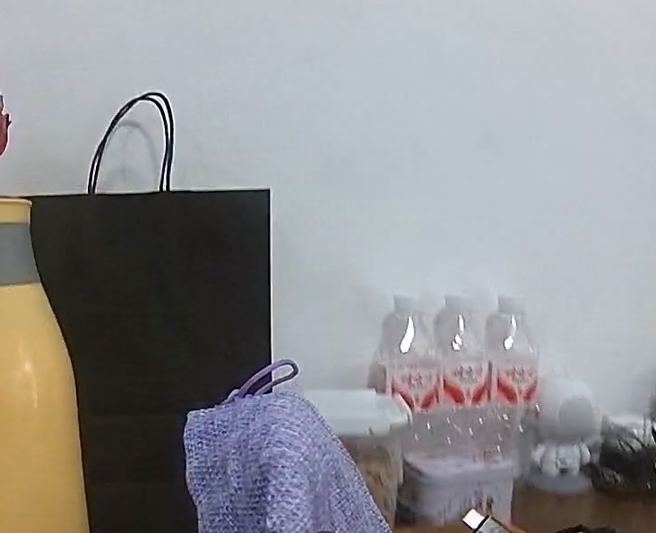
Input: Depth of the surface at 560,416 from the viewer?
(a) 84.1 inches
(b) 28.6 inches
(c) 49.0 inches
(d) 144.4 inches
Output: b
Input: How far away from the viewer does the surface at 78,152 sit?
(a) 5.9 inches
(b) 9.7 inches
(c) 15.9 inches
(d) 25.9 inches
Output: d
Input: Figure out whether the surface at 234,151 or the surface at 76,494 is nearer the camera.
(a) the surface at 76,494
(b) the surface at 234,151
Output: a
